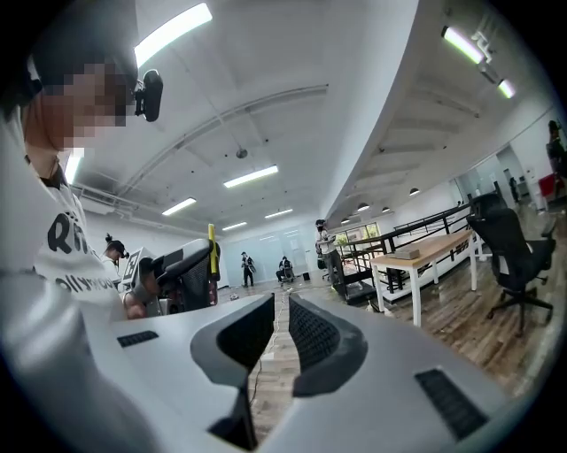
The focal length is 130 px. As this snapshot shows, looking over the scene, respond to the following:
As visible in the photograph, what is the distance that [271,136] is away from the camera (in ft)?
8.78

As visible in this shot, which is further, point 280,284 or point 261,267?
point 261,267

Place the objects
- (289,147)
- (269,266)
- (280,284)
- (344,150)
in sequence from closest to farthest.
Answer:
1. (344,150)
2. (289,147)
3. (280,284)
4. (269,266)

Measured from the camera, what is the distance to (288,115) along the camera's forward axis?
217.8 cm

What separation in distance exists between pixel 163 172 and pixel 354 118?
13.757 feet

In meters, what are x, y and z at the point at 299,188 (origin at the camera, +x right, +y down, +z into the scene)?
(0.768, -1.795, 5.649)

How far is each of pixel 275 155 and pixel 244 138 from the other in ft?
3.36

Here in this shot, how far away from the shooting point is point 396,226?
283.72 inches

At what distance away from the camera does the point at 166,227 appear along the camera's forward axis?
4079 mm

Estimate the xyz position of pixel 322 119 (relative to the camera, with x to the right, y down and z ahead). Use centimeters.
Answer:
(84.6, -231.5, 225.0)

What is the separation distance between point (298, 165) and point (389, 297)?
4042 mm

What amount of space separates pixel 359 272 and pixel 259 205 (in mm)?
5452

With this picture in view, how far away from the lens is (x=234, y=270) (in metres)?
6.23

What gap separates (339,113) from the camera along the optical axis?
5.358ft

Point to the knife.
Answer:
(213, 249)

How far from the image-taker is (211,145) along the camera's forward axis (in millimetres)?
2460

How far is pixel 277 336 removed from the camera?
158.1 cm
